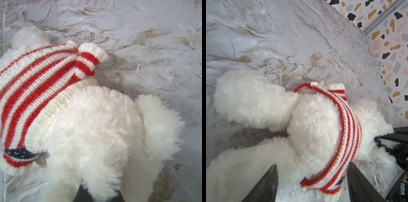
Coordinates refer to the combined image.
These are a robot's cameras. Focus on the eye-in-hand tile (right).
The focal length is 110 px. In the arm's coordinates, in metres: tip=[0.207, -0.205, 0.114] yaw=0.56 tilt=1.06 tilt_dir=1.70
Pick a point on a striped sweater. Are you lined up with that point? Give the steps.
Striped sweater: pixel (350, 125)
Going straight down, the gripper lands at: (285, 170)
Offset right in the image ≈ 0.069 m
Offset up in the image ≈ 0.049 m
Image right, in the arm's axes = (cos(yaw), sin(yaw)) = (cos(0.56), sin(0.56)) = (0.847, 0.531)
Image up, in the arm's axes = (-sin(yaw), cos(yaw)) = (-0.531, 0.847)
Move = offset right × image right + offset up × image up = 0.069 × (0.847, 0.531) + 0.049 × (-0.531, 0.847) = (0.032, 0.078) m
New position = tip + move = (0.207, -0.205) + (0.032, 0.078) = (0.239, -0.127) m
Length of the move = √(0.032² + 0.078²) = 0.084 m
Lined up (within 0.02 m)? 0.084 ≥ 0.02, so no
